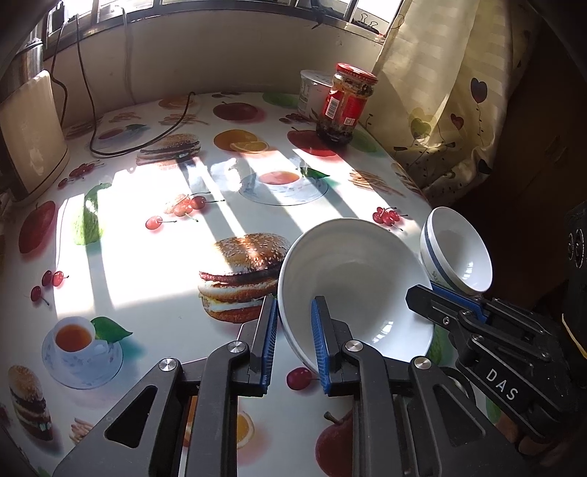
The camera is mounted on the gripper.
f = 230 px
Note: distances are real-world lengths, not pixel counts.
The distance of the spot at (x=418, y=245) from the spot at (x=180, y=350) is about eleven inches.
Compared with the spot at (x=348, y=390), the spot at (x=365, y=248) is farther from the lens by four inches.
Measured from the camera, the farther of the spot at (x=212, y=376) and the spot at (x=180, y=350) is the spot at (x=180, y=350).
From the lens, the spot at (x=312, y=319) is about four inches away.
